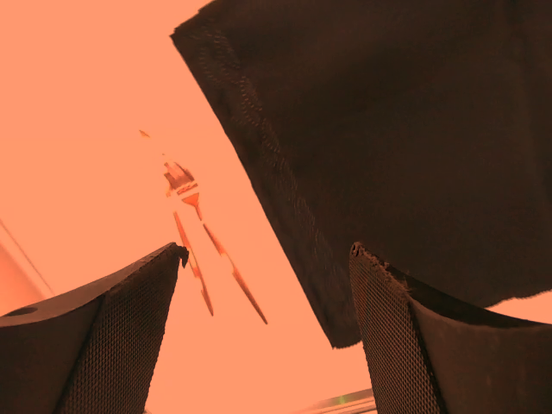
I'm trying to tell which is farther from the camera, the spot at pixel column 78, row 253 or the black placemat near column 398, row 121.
spot at pixel column 78, row 253
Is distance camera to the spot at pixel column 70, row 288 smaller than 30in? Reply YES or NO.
YES.
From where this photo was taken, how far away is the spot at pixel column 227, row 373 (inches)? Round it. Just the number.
16
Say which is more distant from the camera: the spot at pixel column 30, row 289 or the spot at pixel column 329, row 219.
spot at pixel column 30, row 289
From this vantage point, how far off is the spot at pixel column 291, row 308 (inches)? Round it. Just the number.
15
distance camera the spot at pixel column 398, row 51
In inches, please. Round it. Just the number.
11
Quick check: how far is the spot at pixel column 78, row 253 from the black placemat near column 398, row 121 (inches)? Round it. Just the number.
14
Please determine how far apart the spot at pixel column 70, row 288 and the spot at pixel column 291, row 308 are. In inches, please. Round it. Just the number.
10
